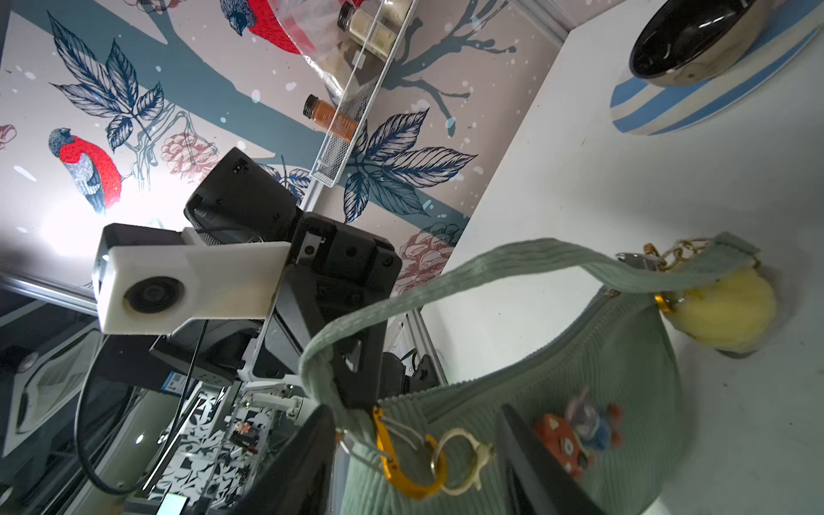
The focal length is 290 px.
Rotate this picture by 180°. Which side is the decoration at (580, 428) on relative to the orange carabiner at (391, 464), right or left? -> left
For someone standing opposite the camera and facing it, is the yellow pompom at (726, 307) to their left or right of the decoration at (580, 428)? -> left
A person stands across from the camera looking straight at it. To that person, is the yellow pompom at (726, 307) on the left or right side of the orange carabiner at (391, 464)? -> left
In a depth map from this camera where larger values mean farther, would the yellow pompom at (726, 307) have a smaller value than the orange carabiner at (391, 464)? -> no
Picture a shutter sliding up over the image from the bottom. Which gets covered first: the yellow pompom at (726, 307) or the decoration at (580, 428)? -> the decoration
